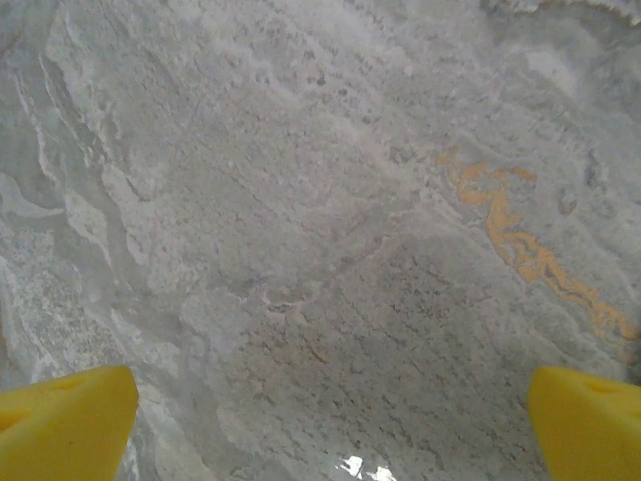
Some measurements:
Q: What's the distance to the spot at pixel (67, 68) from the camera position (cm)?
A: 15.2
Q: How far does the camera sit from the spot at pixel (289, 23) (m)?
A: 0.131
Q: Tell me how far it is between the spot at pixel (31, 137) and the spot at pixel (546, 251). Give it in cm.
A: 18.8
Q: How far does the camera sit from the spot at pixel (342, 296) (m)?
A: 0.120
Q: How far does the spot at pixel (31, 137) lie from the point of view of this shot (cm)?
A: 15.3
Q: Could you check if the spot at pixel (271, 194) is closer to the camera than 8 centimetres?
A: No
